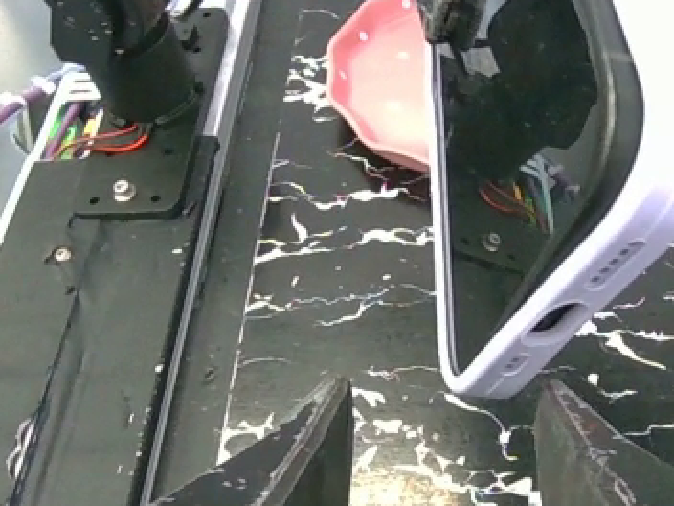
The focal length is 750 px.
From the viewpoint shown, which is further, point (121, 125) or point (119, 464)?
point (121, 125)

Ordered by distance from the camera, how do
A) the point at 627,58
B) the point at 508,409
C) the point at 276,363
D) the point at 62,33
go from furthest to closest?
the point at 62,33 → the point at 276,363 → the point at 508,409 → the point at 627,58

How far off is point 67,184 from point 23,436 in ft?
0.579

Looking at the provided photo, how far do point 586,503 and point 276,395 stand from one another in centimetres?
33.6

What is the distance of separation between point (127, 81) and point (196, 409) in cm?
21.4

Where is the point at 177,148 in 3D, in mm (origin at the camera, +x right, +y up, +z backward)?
(-103, 68, -518)

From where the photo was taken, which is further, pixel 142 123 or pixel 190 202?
pixel 142 123

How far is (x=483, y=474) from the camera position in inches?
14.28

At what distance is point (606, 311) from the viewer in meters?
0.402

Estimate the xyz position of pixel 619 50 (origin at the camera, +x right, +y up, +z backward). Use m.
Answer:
(0.035, 0.025, -0.091)

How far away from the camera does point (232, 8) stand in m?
0.616

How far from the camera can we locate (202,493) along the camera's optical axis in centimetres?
9.2

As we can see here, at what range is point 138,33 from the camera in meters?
0.457

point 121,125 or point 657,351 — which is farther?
point 121,125

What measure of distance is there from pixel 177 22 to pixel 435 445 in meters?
0.380

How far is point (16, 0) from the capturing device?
0.663m

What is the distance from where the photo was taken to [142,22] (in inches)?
17.72

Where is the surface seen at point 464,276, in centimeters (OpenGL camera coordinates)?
(2.4, -0.5, -14.2)

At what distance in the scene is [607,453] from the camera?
3.84 inches

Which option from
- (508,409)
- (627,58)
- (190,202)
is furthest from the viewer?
(190,202)

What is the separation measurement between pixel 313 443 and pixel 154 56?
425 millimetres

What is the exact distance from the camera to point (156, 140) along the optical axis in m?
0.526

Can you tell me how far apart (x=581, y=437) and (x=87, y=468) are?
35.1 centimetres
